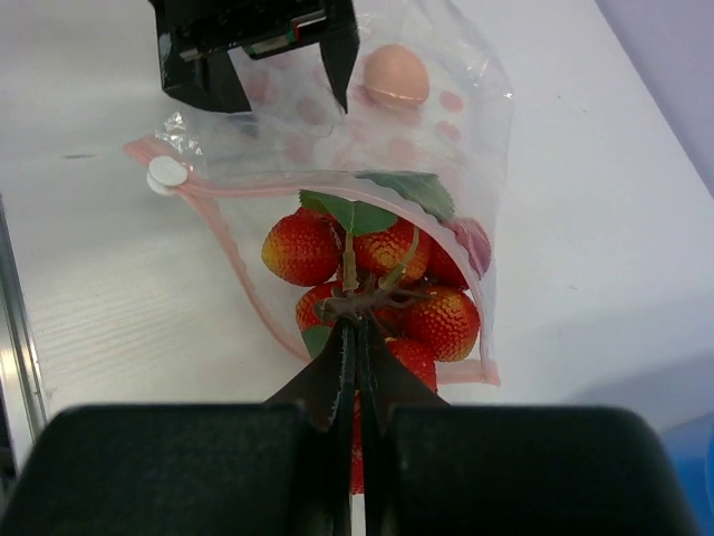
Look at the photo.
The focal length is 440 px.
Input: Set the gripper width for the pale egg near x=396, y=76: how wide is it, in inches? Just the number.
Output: 2.3
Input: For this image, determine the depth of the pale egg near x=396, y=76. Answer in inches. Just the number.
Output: 14.4
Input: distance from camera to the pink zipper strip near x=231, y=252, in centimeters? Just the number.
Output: 28.2
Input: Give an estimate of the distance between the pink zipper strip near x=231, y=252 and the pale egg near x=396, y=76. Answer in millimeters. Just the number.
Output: 208
